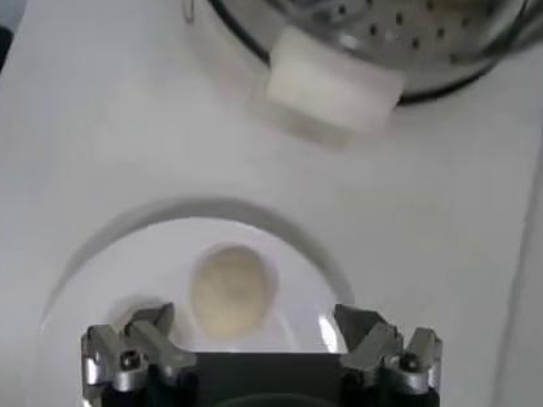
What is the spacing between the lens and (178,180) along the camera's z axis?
15.84 inches

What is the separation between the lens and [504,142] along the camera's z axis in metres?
0.48

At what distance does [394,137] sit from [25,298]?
393mm

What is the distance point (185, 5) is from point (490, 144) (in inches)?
13.83

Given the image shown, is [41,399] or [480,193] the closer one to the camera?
[41,399]

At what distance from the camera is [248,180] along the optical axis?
416 mm

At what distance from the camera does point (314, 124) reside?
1.425 ft

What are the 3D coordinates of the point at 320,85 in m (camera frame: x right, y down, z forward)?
(0.039, -0.095, 0.347)

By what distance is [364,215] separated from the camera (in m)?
0.44

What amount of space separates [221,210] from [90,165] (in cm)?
13.1

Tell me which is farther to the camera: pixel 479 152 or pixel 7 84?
pixel 479 152

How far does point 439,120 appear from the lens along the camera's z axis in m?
0.46

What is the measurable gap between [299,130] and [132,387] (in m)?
0.33

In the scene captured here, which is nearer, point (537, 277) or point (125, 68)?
point (125, 68)

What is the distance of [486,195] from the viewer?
1.529 feet

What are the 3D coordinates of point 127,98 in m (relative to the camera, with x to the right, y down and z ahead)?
(-0.140, -0.102, 0.400)

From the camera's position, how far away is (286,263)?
40.0cm

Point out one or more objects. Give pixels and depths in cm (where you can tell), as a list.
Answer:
- steamer (386, 25)
- plate (115, 271): 37.1 cm
- baozi (231, 289): 39.4 cm
